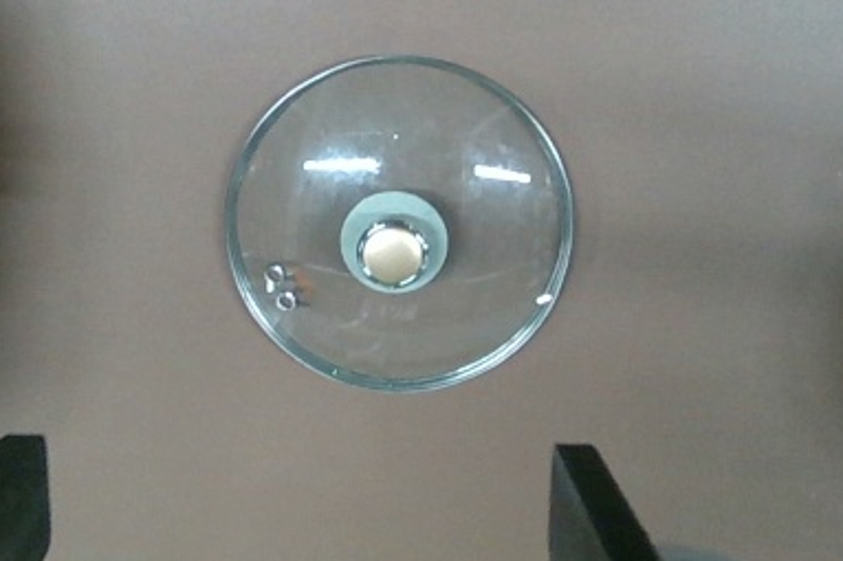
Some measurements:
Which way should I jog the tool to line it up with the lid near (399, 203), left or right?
Right.
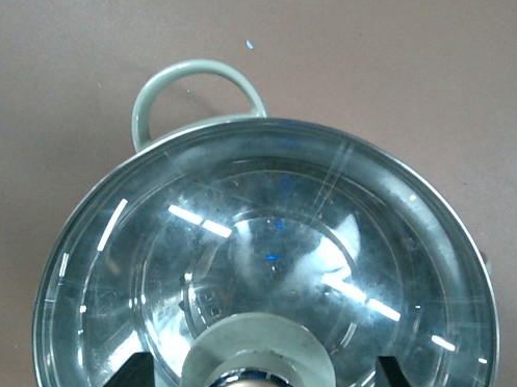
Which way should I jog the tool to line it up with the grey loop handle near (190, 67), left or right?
Left.
